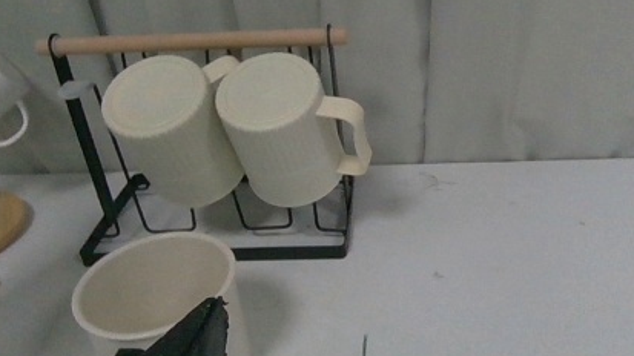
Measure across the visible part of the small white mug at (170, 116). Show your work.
Physical size ≈ 11.3 cm
Edge pixels: (167, 55), (176, 202)
Apparent size = √((176 - 167)² + (202 - 55)²) = 147 px
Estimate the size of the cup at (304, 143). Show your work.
Physical size ≈ 11.5 cm
Edge pixels: (264, 54), (326, 192)
Apparent size = √((326 - 264)² + (192 - 54)²) = 151 px
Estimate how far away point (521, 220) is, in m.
0.547
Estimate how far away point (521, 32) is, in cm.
53.7
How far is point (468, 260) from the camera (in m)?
0.501
